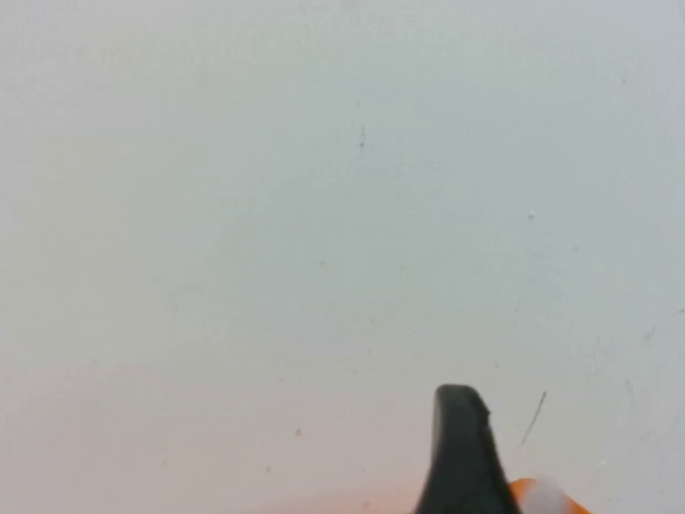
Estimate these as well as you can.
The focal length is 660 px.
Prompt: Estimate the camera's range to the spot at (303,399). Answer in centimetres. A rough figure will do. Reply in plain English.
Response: Along the camera's viewing axis, the spot at (303,399) is 24 centimetres out.

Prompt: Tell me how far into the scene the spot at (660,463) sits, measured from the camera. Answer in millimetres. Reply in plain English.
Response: The distance from the camera to the spot at (660,463) is 352 millimetres.

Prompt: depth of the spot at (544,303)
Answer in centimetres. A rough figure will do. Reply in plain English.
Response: The z-distance from the camera to the spot at (544,303) is 29 centimetres.

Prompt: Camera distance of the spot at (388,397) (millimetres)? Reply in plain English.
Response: In this image, the depth of the spot at (388,397) is roughly 259 millimetres.

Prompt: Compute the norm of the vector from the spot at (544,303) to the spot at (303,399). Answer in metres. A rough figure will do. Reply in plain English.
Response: The spot at (544,303) and the spot at (303,399) are 0.12 metres apart.

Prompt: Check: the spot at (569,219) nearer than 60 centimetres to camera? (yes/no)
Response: Yes

